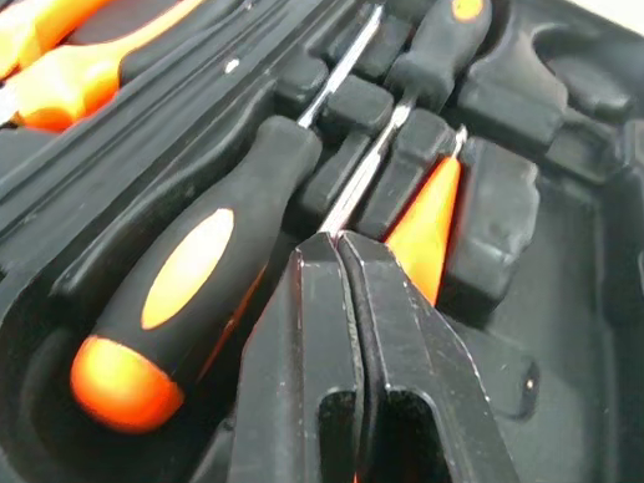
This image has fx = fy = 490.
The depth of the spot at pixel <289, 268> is 8.8 cm.
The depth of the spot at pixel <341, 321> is 6.5 cm.
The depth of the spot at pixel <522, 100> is 15.7 cm.
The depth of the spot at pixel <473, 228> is 11.9 cm.
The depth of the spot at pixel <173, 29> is 13.2 cm.
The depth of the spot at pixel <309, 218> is 12.5 cm.
